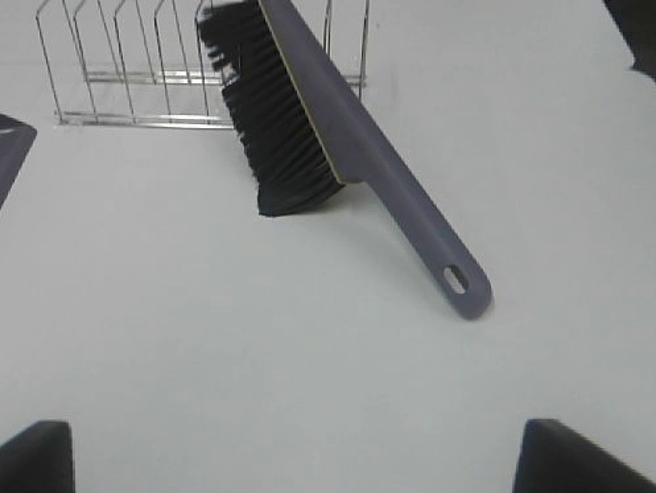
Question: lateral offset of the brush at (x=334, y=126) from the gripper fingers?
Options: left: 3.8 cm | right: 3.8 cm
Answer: right: 3.8 cm

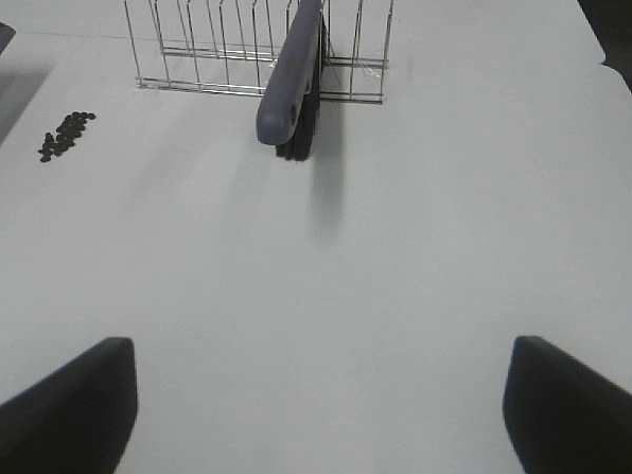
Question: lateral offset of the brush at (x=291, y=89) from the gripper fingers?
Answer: Left: 1.7 cm.

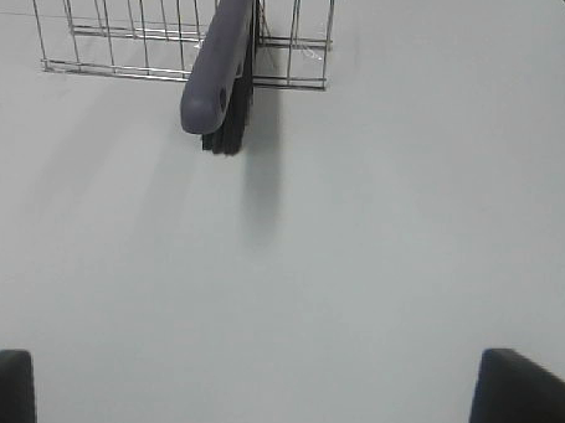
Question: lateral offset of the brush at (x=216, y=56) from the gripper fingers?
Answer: Left: 1.9 cm.

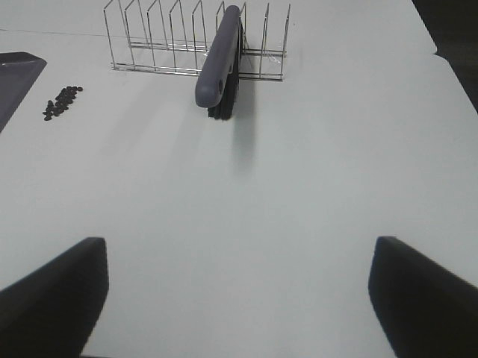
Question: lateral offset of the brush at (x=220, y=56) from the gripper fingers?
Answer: Left: 1.5 cm.

